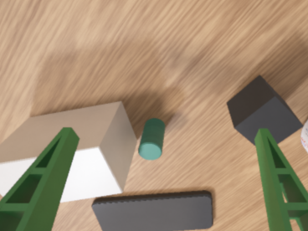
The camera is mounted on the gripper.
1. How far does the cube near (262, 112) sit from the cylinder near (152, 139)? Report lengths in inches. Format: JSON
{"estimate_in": 3.6}
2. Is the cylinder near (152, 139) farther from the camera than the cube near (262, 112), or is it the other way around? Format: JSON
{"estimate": "cylinder"}
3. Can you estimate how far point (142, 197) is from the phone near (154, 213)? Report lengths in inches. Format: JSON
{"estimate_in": 1.1}
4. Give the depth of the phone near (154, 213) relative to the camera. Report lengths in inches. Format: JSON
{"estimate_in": 11.3}
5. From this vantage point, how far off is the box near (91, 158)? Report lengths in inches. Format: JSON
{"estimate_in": 6.6}
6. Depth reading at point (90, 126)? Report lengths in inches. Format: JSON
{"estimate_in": 7.4}
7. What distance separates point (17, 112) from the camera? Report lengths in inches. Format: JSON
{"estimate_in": 9.2}
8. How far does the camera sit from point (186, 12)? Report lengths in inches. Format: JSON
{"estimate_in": 6.4}
